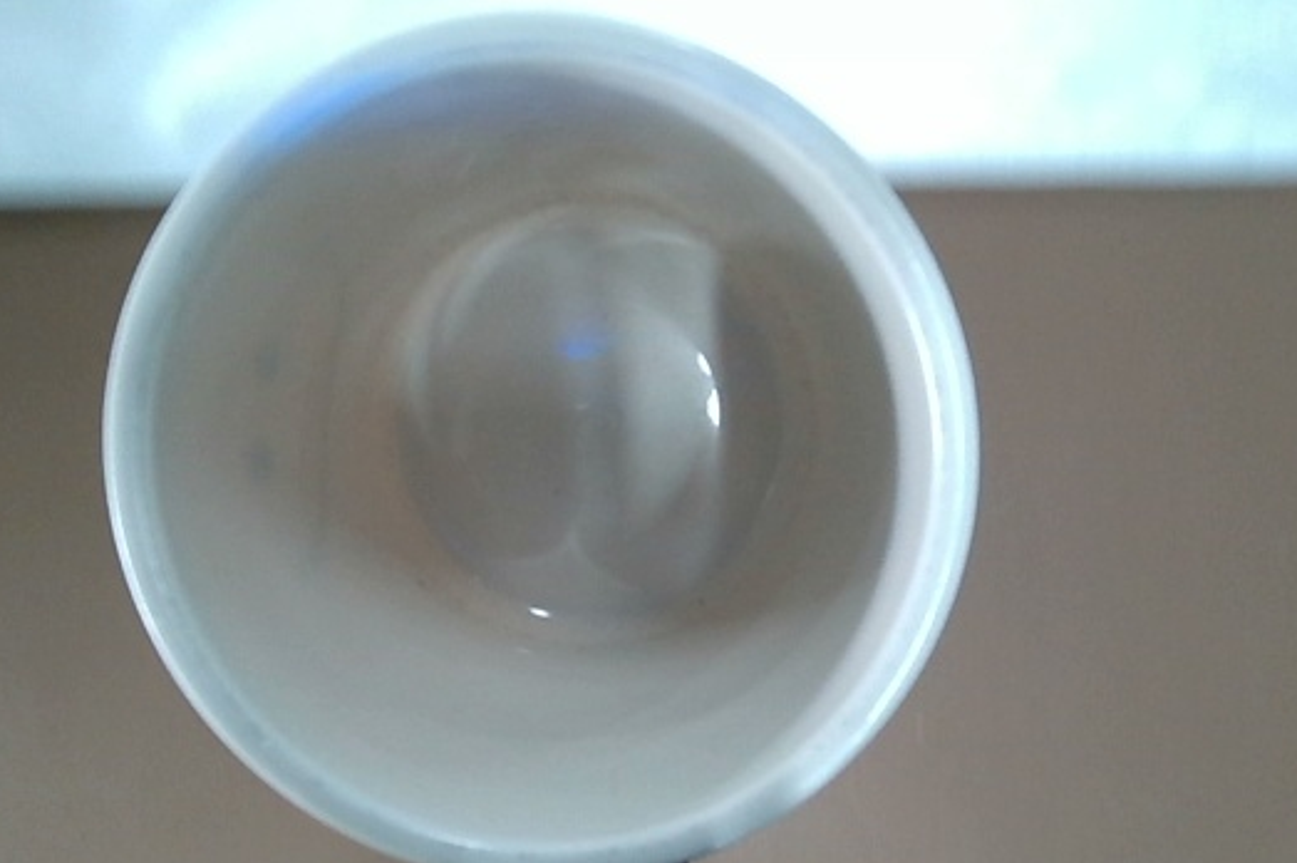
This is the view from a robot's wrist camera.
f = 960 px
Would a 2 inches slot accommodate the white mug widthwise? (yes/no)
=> no
